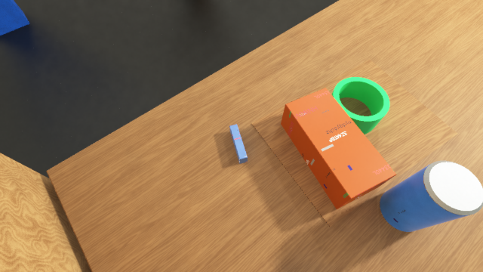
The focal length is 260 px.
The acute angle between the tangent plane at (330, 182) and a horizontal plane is 90°.
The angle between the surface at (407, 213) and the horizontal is 90°.
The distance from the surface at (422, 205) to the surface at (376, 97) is 8.6 in.
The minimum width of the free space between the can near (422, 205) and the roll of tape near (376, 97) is 4.1 in.
